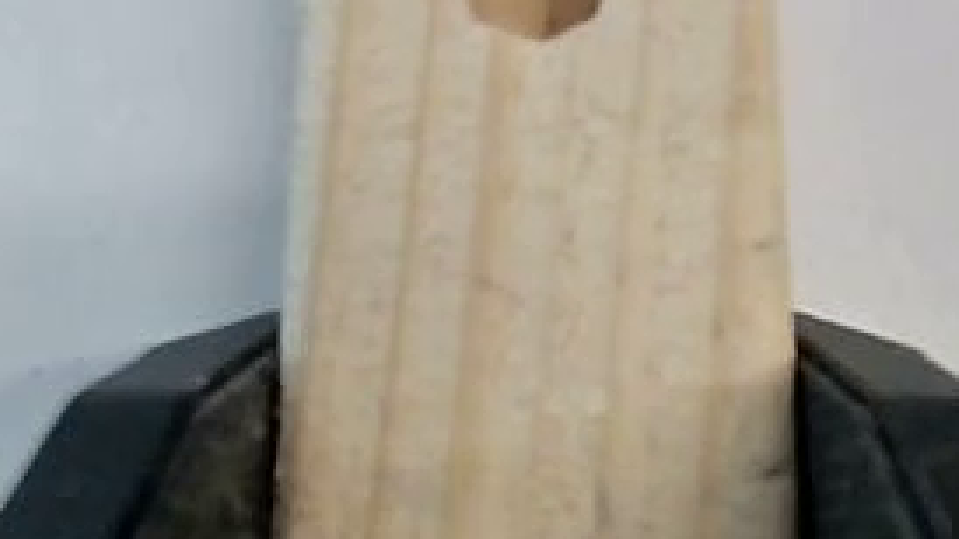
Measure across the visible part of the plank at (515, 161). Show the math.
Real span ≈ 3.8 cm
Edges: (295, 161), (778, 161)
Apparent span = 778 - 295 = 483 px
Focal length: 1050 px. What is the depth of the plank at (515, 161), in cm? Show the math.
Distance = focal length * real span / apparent span = 1050 * 3.8 / 483 = 8.3 cm
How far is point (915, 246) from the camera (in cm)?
10.8
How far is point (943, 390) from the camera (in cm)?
7.3
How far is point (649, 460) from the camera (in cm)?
7.7
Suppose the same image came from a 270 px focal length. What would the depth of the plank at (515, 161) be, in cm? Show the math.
Distance = focal length * real span / apparent span = 270 * 3.8 / 483 = 2.1 cm
